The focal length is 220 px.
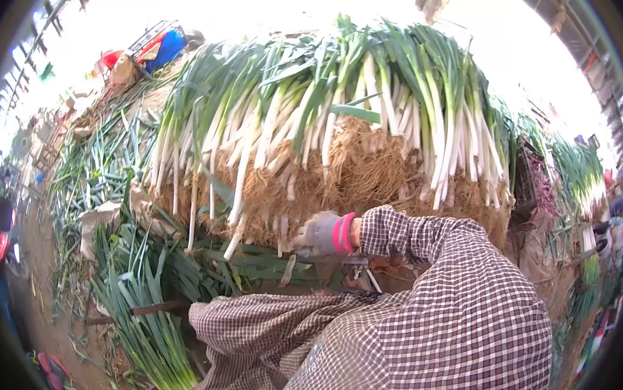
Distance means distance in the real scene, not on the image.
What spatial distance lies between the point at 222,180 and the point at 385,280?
2.400 feet

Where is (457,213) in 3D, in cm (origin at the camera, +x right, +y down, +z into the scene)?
(48.4, 6.1, 60.0)

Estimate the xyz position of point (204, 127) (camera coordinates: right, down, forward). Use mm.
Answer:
(-390, -243, 691)

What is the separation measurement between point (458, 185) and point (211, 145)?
827mm

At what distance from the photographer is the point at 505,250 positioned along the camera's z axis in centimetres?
85.3

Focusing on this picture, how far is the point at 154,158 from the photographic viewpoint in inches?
25.67

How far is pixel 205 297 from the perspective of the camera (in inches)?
29.27

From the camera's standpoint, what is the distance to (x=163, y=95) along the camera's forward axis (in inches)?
46.58

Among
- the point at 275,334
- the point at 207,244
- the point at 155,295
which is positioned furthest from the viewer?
the point at 207,244

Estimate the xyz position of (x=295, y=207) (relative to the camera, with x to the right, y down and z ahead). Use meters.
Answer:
(-0.048, 0.038, 0.637)

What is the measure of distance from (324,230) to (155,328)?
0.70m

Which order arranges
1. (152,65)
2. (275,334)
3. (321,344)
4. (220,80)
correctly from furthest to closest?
(152,65) → (220,80) → (275,334) → (321,344)

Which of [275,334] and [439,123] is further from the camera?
[439,123]

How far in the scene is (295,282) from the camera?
82.6 cm

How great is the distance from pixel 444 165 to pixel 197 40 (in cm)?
206.4

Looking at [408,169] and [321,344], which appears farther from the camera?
[408,169]

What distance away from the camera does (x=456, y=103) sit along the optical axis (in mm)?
549

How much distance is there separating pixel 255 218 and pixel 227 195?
0.11 meters

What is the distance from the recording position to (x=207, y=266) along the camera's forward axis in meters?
0.77

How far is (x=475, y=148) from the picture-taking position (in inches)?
21.62

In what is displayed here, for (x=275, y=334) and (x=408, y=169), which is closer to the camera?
(x=275, y=334)

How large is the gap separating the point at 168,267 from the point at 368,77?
1090mm

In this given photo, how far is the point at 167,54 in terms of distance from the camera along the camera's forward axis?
4.013 ft
